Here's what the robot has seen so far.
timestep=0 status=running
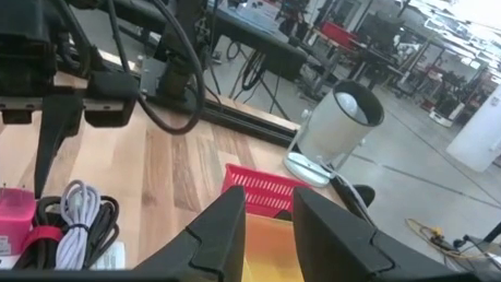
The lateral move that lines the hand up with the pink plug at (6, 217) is 7.0 inches to the left.
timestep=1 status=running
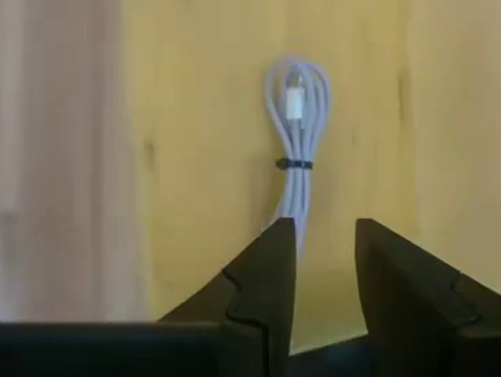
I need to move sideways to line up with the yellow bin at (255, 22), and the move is 1.1 inches to the left.
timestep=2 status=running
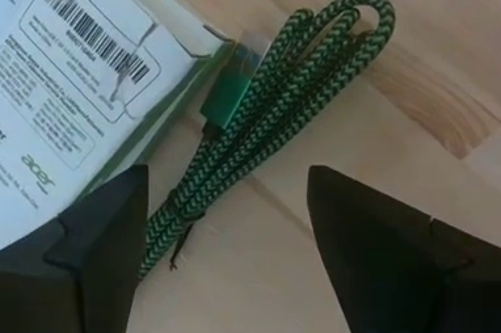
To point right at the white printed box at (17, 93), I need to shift 2.4 inches to the left and 0.7 inches up.
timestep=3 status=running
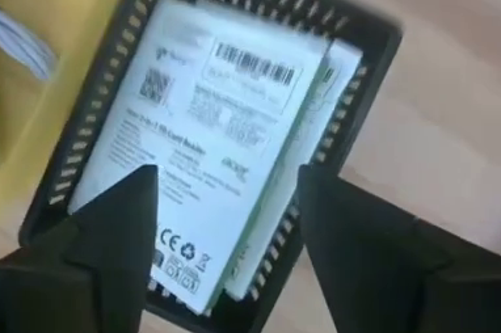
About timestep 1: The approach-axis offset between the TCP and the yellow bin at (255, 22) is 6.2 inches.
